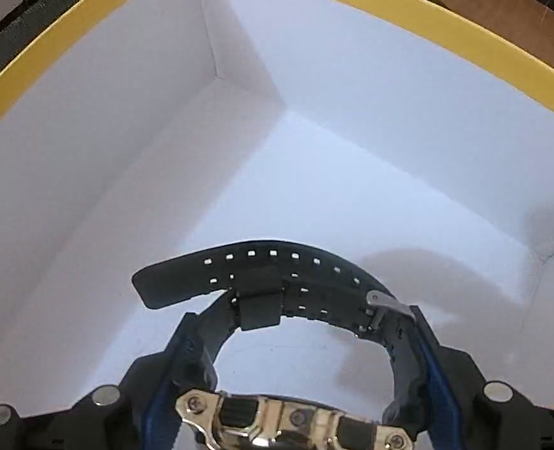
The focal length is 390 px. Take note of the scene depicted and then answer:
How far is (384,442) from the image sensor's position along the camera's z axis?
0.07 m

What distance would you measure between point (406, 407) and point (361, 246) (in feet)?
0.39

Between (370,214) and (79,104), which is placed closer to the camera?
(79,104)

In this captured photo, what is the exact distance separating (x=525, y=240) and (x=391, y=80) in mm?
115

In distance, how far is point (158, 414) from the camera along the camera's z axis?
76mm

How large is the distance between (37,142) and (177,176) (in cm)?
8.4

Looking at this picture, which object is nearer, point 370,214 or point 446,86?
point 446,86

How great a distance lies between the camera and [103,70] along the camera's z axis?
160mm

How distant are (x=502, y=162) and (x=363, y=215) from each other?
0.253 feet

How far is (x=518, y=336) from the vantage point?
0.17 metres

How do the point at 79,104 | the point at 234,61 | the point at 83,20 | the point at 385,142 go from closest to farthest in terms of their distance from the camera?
the point at 83,20 → the point at 79,104 → the point at 385,142 → the point at 234,61

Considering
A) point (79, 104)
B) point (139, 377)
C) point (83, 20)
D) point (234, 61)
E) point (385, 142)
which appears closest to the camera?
point (139, 377)

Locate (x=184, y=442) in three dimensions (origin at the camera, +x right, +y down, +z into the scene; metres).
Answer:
(-0.046, 0.103, 0.162)

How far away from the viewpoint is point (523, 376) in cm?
14.4

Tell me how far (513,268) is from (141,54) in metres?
0.23

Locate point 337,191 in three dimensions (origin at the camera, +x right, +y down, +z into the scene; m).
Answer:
(0.032, -0.018, 0.205)

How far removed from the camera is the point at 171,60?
7.72 inches

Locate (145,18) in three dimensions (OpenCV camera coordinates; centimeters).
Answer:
(-6.5, -9.9, 16.1)

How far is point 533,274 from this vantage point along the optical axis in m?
0.18

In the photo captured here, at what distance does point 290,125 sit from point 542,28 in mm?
1223

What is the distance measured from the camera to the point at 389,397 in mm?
165

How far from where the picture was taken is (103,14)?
0.14 metres
